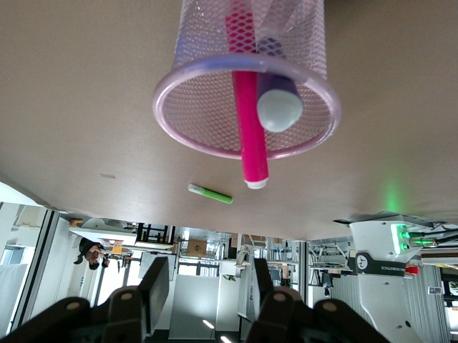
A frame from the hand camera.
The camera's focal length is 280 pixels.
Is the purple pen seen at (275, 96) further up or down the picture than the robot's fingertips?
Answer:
up
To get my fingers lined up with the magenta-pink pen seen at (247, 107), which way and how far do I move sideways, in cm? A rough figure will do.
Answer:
right by 2
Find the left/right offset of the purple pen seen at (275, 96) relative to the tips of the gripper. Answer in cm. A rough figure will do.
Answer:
right by 3
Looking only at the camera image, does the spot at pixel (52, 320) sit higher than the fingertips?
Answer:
no
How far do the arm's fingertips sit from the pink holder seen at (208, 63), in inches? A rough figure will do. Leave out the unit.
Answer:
5
